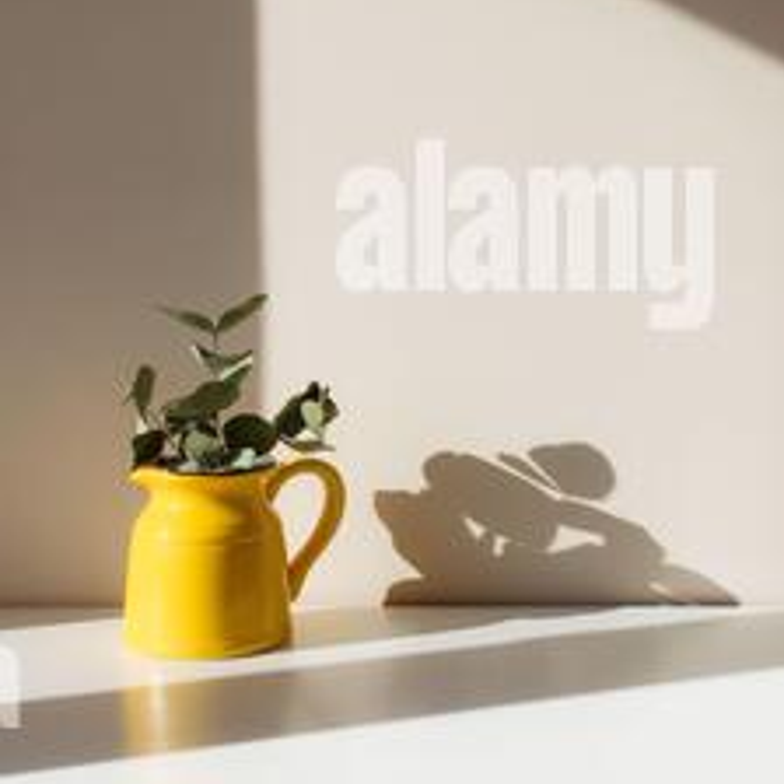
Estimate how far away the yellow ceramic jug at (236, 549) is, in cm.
112.8
